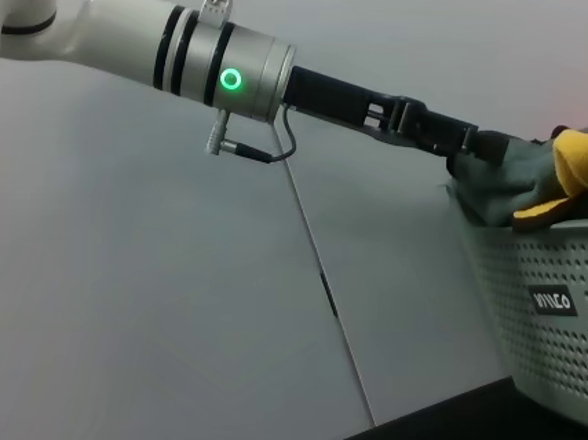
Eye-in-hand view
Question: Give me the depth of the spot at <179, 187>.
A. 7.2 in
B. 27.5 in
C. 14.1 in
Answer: B.

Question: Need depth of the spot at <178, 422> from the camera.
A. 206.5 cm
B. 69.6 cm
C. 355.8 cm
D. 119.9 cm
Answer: B.

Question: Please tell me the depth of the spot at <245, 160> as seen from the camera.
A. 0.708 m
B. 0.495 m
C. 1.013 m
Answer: A.

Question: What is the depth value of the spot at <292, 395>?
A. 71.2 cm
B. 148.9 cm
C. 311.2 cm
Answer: A.

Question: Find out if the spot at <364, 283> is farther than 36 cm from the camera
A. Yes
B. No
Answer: A.

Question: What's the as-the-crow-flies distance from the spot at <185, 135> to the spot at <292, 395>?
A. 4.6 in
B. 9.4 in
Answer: B.

